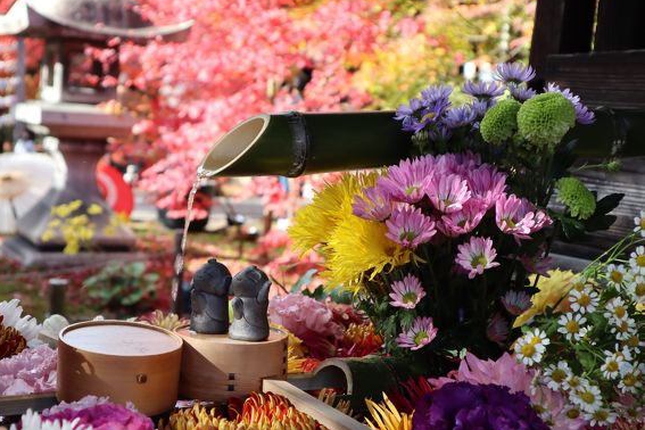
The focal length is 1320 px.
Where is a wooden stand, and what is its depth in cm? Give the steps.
Position in the image: (229, 364)
Edge pixels: (181, 370), (287, 357)
Size in pixels = sqrt((287 - 181)^2 + (370 - 357)^2) = 107 px
Actual size: about 10.5 cm
Distance = focal length * actual size / size in pixels = 1320 * 10.5 / 107 = 129.5 cm
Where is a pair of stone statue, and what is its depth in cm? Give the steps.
Position in the image: (242, 302)
Edge pixels: (193, 282), (269, 324)
Size in pixels = sqrt((269 - 193)^2 + (324 - 282)^2) = 87 px
Actual size: about 8.6 cm
Distance = focal length * actual size / size in pixels = 1320 * 8.6 / 87 = 130.5 cm
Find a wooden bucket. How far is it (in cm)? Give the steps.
Position in the image: (120, 364)
Edge pixels: (57, 355), (179, 372)
Size in pixels = sqrt((179 - 57)^2 + (372 - 355)^2) = 123 px
Actual size: about 11.6 cm
Distance = focal length * actual size / size in pixels = 1320 * 11.6 / 123 = 124.5 cm
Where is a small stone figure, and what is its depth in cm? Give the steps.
Position in the image: (250, 305)
Edge pixels: (249, 340), (251, 265)
Size in pixels = sqrt((251 - 249)^2 + (340 - 265)^2) = 75 px
Actual size: about 7.5 cm
Distance = focal length * actual size / size in pixels = 1320 * 7.5 / 75 = 132.0 cm
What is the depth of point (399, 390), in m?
1.39
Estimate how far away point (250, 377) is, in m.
1.31
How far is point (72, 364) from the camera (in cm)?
124.1
